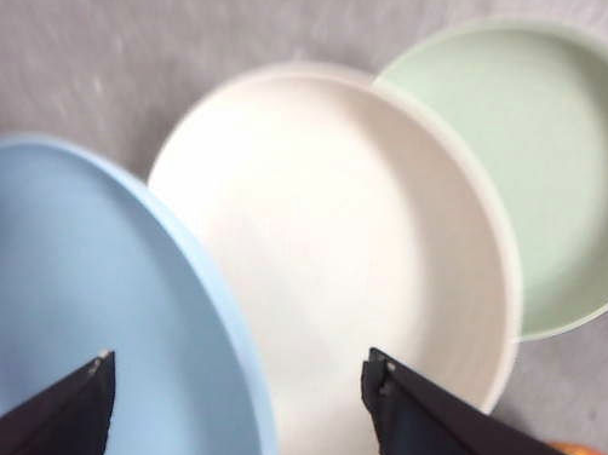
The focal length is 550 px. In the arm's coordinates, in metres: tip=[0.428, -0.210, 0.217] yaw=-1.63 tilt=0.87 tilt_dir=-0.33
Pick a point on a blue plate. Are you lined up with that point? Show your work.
Blue plate: at (53, 263)
Going straight down, the gripper lands at: (179, 424)
Offset right in the image ≈ -0.052 m
Offset up in the image ≈ 0.065 m
Image right, in the arm's axes = (cos(yaw), sin(yaw)) = (cos(-1.63), sin(-1.63)) = (-0.059, -0.998)
Image up, in the arm's axes = (-sin(yaw), cos(yaw)) = (0.998, -0.059)
Move = offset right × image right + offset up × image up = -0.052 × (-0.059, -0.998) + 0.065 × (0.998, -0.059) = (0.068, 0.048) m
Target = tip + move = (0.428, -0.210) + (0.068, 0.048) = (0.496, -0.162) m
Distance to move = √(0.068² + 0.048²) = 0.083 m
Lined up (within 0.02 m)? 0.083 ≥ 0.02, so no
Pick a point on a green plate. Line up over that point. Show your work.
Green plate: at (527, 90)
Going straight down, the gripper lands at: (179, 424)
Offset right in the image ≈ 0.207 m
Offset up in the image ≈ 0.208 m
Image right, in the arm's axes = (cos(yaw), sin(yaw)) = (cos(-1.63), sin(-1.63)) = (-0.059, -0.998)
Image up, in the arm's axes = (-sin(yaw), cos(yaw)) = (0.998, -0.059)
Move = offset right × image right + offset up × image up = 0.207 × (-0.059, -0.998) + 0.208 × (0.998, -0.059) = (0.195, -0.219) m
Target = tip + move = (0.428, -0.210) + (0.195, -0.219) = (0.623, -0.429) m
Distance to move = √(0.195² + (-0.219)²) = 0.293 m
Lined up already (within 0.02 m)? 0.293 ≥ 0.02, so no
